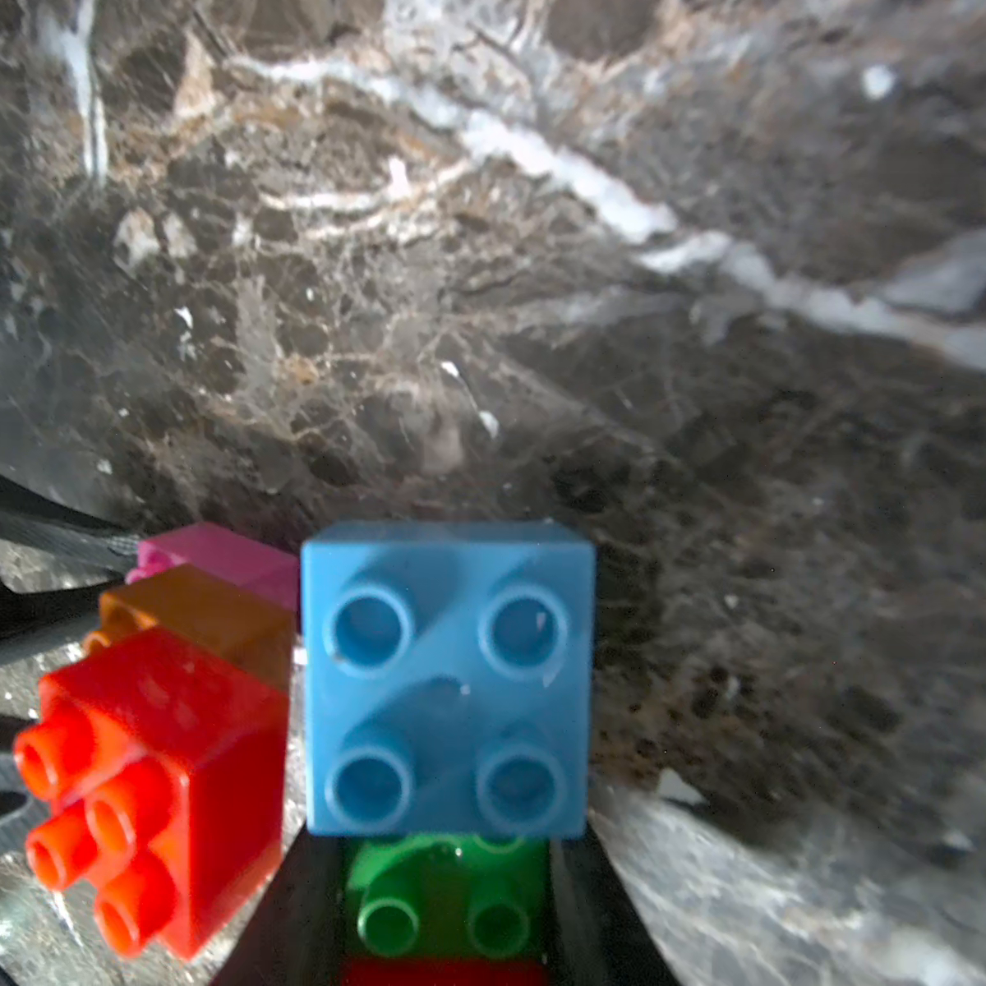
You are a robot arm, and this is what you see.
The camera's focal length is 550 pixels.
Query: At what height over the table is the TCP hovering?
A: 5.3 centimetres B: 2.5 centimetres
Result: B
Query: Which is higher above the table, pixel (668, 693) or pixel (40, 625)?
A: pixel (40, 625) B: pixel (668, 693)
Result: A
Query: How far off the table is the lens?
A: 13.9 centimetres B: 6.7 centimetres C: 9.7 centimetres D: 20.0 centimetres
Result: C
